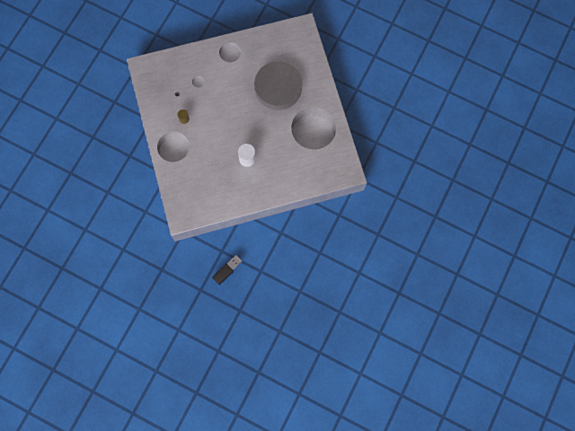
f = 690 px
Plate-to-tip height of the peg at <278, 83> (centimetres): 1.0
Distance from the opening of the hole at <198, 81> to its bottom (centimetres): 0.4
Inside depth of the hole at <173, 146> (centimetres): 1.3
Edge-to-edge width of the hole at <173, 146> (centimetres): 3.0
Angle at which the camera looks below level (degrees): 77
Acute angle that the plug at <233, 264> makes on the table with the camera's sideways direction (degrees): 45
